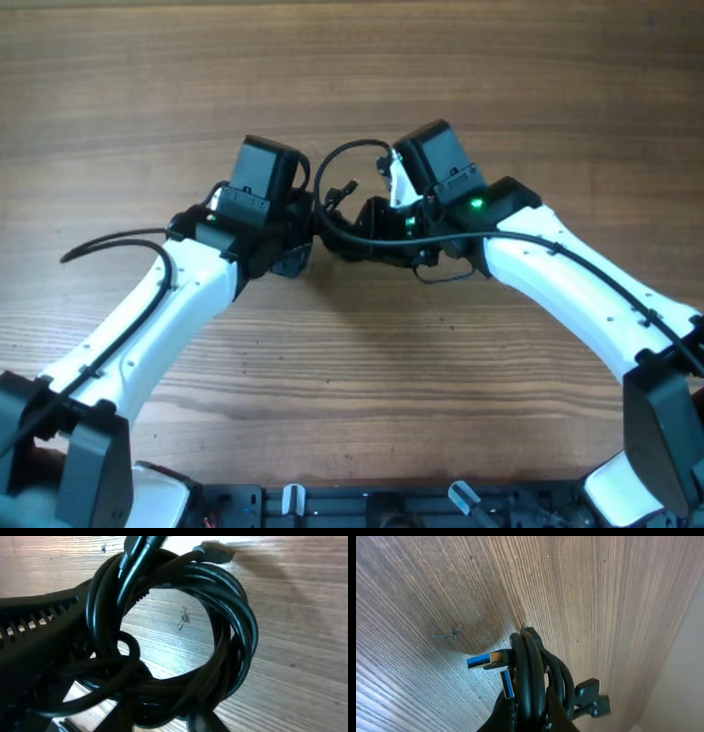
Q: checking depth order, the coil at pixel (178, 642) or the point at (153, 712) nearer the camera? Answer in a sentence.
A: Measured from the camera, the closer of the coil at pixel (178, 642) and the point at (153, 712) is the point at (153, 712).
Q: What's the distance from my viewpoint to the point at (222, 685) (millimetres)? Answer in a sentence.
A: The z-distance from the camera to the point at (222, 685) is 116 millimeters.
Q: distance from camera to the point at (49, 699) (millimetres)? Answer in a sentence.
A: In camera coordinates, the point at (49, 699) has a depth of 98 millimeters.
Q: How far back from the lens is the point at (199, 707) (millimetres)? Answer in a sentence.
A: The estimated depth of the point at (199, 707) from the camera is 79 millimeters.
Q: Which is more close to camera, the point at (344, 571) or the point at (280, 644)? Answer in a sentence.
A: In the comparison between the point at (344, 571) and the point at (280, 644), the closer to the camera is the point at (344, 571).
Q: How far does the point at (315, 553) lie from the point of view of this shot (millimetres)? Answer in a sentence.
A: Seen from the camera, the point at (315, 553) lies at a depth of 135 millimeters.
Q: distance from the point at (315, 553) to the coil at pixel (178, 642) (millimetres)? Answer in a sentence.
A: Measured in 3D, the distance from the point at (315, 553) to the coil at pixel (178, 642) is 134 millimeters.
